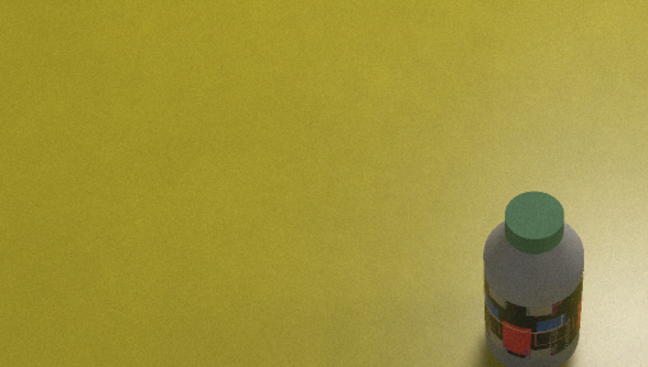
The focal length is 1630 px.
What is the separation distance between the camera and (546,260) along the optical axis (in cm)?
82.1

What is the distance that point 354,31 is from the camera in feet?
3.462

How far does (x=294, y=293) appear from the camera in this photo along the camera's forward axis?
0.935 m

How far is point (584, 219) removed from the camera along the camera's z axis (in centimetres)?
94.8

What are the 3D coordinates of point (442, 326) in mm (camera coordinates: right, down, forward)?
(67, 80, 912)

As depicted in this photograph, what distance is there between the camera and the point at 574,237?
2.750 feet

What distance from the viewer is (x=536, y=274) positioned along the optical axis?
32.42 inches

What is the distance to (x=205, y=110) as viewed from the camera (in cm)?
102.6

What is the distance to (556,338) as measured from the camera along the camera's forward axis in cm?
86.4

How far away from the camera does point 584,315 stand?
90.8 cm
